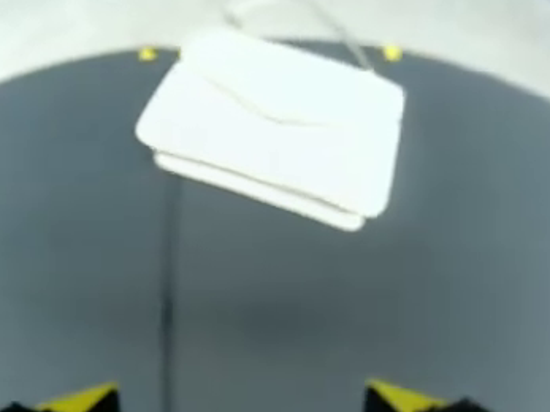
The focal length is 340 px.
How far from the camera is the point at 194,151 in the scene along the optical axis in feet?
0.799

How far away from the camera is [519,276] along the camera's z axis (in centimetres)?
29.7

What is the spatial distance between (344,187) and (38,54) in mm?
418

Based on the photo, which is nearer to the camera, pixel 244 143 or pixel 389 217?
pixel 244 143

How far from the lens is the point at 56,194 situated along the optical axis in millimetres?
298

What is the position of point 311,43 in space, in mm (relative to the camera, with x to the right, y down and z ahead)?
(43, -180, 341)

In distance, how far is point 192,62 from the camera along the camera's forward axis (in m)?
0.262

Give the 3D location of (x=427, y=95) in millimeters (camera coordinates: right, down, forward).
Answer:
(168, -126, 334)

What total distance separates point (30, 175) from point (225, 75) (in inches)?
9.45

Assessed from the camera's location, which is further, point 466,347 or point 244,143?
point 466,347

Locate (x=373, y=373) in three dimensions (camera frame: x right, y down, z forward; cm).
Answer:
(9.4, 14.8, 27.3)

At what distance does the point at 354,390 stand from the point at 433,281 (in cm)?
12.7

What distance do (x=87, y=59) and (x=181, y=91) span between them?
0.184m

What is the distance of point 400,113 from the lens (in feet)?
0.860

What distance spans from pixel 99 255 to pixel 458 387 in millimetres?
383

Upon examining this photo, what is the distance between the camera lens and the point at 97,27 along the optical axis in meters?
0.346

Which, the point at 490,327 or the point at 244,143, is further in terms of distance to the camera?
the point at 490,327

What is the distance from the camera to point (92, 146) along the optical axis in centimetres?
31.0

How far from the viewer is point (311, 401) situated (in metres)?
0.266

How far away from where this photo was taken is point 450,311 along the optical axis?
11.30 inches

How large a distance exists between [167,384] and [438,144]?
1.169ft
